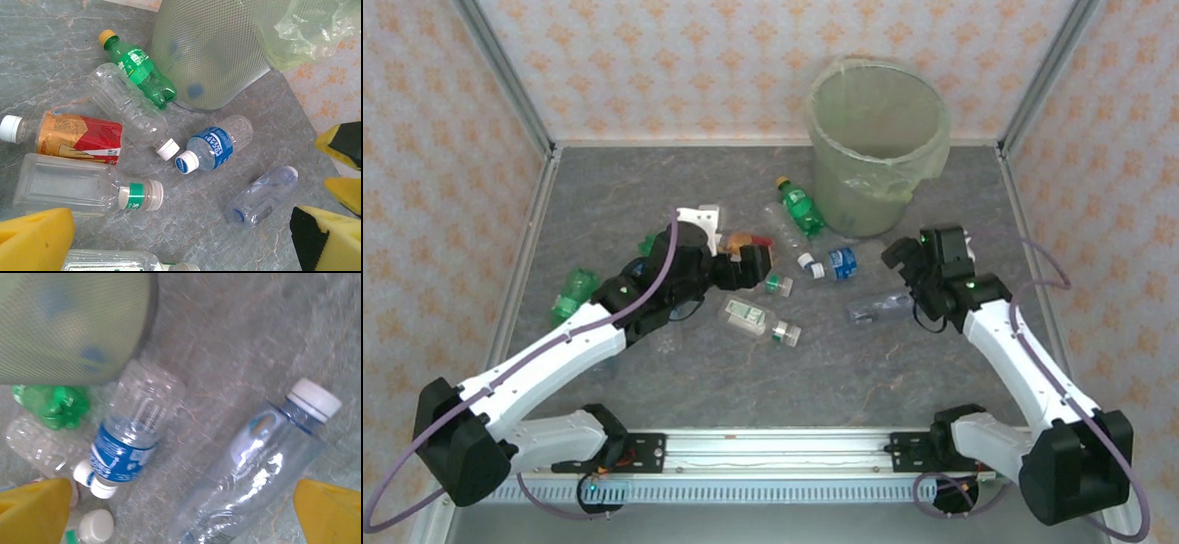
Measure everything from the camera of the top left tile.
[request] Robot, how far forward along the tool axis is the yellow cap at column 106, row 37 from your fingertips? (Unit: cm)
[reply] approximately 32.8 cm
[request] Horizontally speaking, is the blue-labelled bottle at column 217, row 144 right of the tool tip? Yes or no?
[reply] yes
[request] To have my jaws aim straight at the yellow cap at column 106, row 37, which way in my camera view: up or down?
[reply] up
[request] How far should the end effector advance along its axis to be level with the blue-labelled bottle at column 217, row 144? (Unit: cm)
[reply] approximately 23.1 cm
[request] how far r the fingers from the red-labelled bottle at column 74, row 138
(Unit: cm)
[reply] approximately 20.0 cm
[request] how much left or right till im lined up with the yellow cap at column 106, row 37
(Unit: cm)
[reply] left: 12.4 cm
